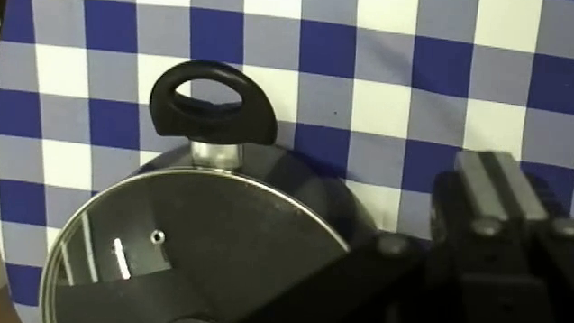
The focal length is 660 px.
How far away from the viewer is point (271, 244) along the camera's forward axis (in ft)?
1.44

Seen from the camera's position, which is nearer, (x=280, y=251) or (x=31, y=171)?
(x=280, y=251)

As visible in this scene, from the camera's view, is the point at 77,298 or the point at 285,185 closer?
the point at 285,185

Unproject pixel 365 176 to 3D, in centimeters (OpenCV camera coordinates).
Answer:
(6.3, 1.2, 52.8)

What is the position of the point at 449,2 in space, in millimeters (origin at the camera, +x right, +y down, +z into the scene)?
(118, -116, 467)

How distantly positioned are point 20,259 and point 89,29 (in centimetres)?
23.8

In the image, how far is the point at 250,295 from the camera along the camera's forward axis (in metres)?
0.45

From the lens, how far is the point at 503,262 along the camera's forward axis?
4.55 inches

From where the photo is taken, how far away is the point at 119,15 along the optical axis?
546 millimetres

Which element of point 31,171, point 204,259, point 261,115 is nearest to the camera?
point 261,115

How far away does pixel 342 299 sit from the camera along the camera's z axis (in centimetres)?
10.6

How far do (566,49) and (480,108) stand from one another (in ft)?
0.25

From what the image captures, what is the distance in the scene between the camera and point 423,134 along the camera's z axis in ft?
1.65

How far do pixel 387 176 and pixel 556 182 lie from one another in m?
0.13

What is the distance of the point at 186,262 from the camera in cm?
46.1

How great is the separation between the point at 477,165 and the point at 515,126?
0.35 meters

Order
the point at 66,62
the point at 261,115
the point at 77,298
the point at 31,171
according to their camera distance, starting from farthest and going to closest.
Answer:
the point at 31,171 → the point at 66,62 → the point at 77,298 → the point at 261,115

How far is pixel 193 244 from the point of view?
456mm

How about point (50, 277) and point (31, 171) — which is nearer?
point (50, 277)

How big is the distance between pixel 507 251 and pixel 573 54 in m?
0.38

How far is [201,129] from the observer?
1.430ft

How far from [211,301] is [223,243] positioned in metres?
0.04

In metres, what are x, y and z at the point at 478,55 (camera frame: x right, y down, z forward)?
(0.141, -0.078, 0.473)
